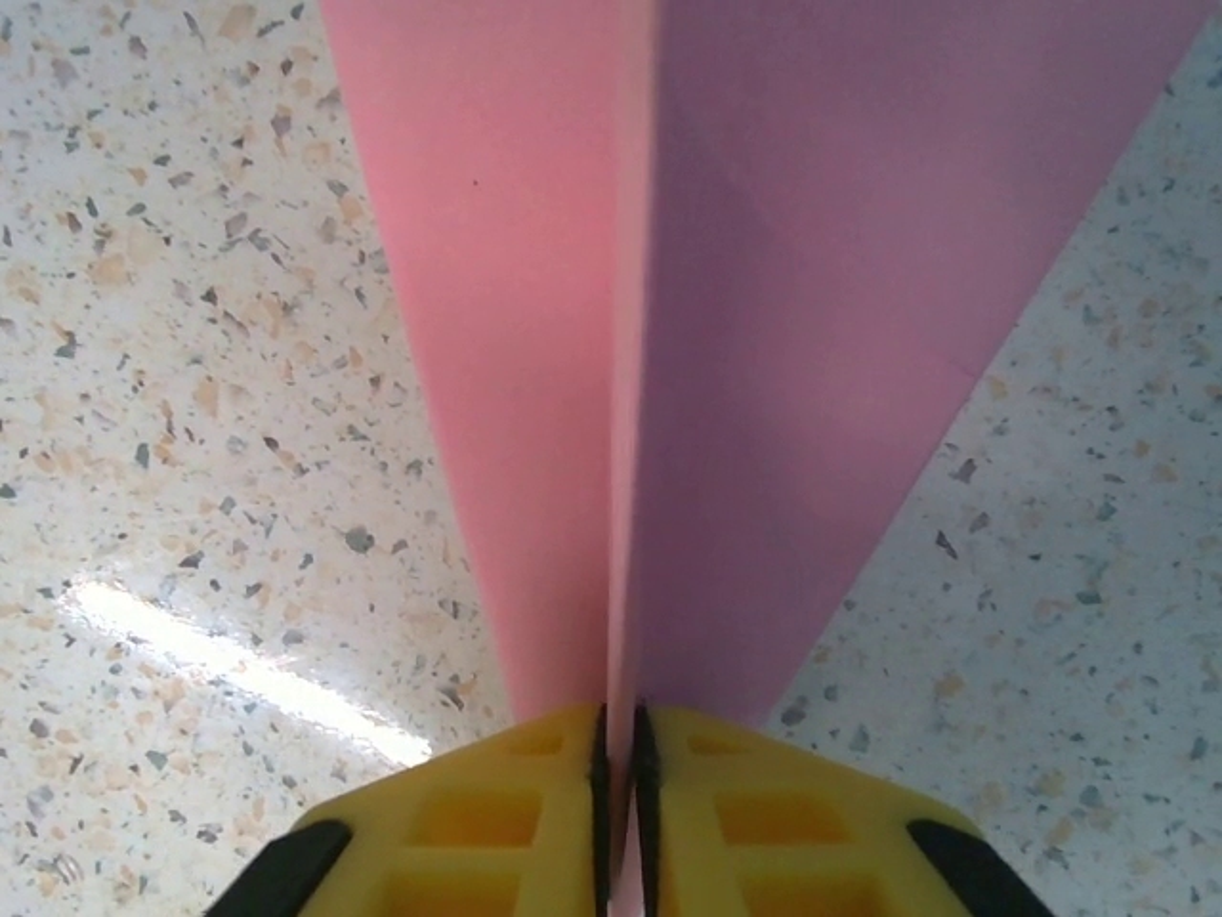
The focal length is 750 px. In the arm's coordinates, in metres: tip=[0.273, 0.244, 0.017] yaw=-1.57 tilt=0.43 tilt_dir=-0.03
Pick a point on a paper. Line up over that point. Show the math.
Paper: pixel (802, 285)
Spot straight below the gripper: (624, 744)
Error right in the picture: about 0.023 m
Error up in the picture: about 0.058 m
Picture right, in the arm's axes = (cos(yaw), sin(yaw)) = (cos(-1.57), sin(-1.57)) = (0.001, -1.000)
Picture up, in the arm's axes = (-sin(yaw), cos(yaw)) = (1.000, 0.001)
Move = error right * picture right + error up * picture up = 0.023 * (0.001, -1.000) + 0.058 * (1.000, 0.001) = (0.058, -0.023) m
Goal = tip + move = (0.273, 0.244) + (0.058, -0.023) = (0.331, 0.221) m
Length of the move = sqrt(0.058^2 + (-0.023)^2) = 0.062 m
Lined up before the move (within 0.02 m)? 0.062 >= 0.02, so no
